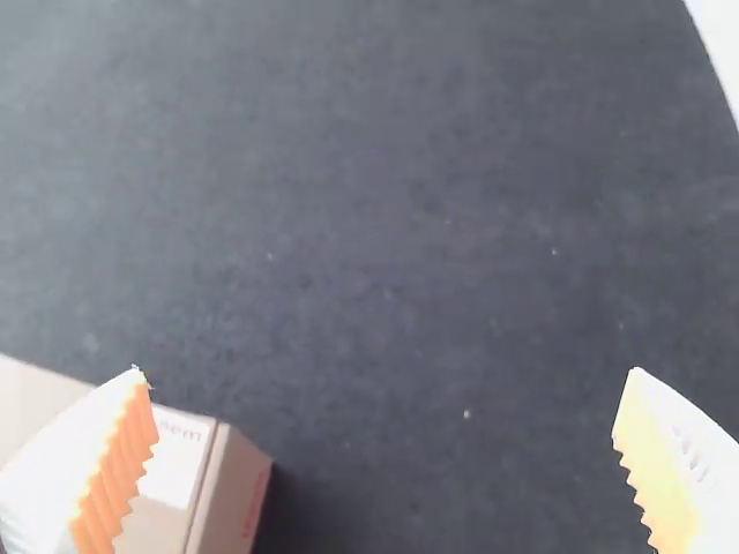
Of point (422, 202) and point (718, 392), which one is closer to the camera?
point (718, 392)

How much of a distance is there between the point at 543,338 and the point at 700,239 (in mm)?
153

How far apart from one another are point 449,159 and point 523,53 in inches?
5.59

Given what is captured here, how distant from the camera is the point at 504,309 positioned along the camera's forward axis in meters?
0.412

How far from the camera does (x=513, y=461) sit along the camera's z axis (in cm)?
36.7

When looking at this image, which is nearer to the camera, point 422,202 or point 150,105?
point 422,202

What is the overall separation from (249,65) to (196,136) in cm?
9.1

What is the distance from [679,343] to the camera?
15.21 inches

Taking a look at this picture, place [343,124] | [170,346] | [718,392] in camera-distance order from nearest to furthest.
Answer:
1. [718,392]
2. [170,346]
3. [343,124]

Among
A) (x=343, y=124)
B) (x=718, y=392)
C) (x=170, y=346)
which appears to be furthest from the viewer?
(x=343, y=124)

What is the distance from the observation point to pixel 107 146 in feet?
1.701

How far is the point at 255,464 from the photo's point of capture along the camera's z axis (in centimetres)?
34.9

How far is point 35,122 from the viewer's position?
1.815 ft

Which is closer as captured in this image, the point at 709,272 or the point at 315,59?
the point at 709,272

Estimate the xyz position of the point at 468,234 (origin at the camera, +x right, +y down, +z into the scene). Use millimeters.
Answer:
(62, -39, 439)

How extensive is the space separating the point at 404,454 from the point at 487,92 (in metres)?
0.298

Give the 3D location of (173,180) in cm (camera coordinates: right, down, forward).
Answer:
(-16.7, -9.0, 49.0)

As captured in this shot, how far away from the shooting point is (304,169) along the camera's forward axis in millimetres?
479

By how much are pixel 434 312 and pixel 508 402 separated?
0.254ft

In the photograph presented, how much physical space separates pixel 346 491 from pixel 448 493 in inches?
2.41

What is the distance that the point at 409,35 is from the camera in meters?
0.537

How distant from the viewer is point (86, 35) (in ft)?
2.012

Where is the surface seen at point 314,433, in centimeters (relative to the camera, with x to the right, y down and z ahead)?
(-4.0, 8.9, 38.7)
